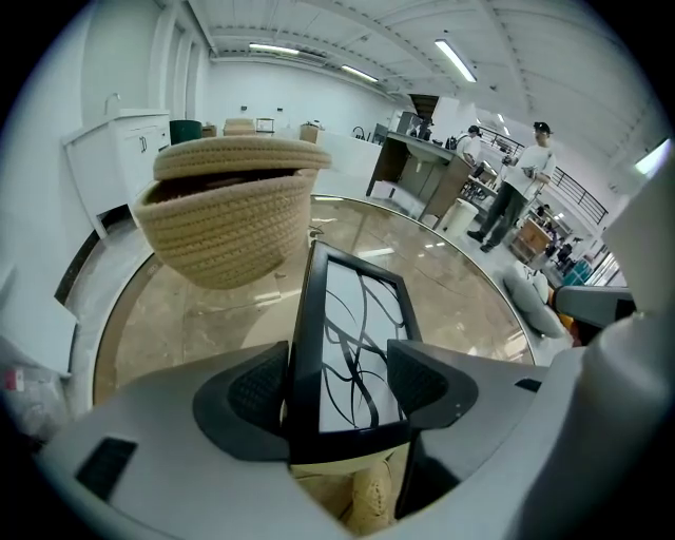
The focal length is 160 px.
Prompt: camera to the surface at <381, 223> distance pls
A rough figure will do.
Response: 37 cm

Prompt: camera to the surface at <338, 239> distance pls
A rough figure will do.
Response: 35 cm

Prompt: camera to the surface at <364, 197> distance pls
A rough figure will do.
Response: 175 cm

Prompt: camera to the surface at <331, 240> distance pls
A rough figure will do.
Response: 35 cm

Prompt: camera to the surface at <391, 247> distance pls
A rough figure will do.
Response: 37 cm

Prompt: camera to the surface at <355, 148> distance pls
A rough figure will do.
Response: 218 cm

